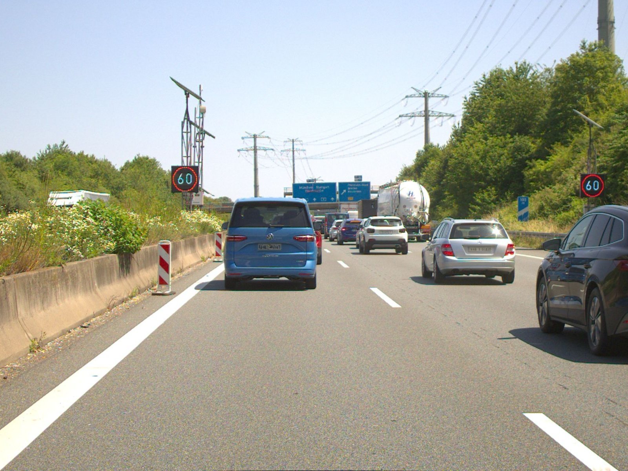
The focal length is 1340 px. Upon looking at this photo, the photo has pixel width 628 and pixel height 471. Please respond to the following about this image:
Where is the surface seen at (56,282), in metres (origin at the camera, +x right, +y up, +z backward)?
(-3.15, -0.57, -16.44)

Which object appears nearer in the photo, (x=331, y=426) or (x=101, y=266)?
(x=331, y=426)

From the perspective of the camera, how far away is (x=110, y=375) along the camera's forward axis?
41.2 feet

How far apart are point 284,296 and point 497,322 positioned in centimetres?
636

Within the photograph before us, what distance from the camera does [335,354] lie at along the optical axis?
14590 millimetres

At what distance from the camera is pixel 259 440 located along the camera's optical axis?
8.99 m

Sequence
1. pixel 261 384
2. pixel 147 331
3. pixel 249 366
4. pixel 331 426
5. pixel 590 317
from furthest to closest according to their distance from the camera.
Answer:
pixel 147 331, pixel 590 317, pixel 249 366, pixel 261 384, pixel 331 426

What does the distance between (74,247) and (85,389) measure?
727 centimetres

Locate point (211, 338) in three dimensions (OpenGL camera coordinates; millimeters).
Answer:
(-1229, -1230, -16083)

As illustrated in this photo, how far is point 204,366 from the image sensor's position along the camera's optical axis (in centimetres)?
1340

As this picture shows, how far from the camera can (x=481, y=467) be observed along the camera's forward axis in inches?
318

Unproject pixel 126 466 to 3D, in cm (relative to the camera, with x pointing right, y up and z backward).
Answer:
(-112, -137, -807)

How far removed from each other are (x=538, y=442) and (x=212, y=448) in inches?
85.4

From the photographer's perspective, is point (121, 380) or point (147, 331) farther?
point (147, 331)

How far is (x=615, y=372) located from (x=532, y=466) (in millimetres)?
5066

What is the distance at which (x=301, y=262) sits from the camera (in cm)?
2671

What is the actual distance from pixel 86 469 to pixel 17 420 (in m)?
2.11

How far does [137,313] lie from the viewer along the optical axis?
19964mm

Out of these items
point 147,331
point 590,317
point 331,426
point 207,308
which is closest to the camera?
point 331,426

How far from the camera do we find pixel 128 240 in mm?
23879

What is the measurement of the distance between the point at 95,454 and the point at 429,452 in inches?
83.2

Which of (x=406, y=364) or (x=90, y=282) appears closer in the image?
(x=406, y=364)

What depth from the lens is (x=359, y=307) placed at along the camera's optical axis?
2178 centimetres
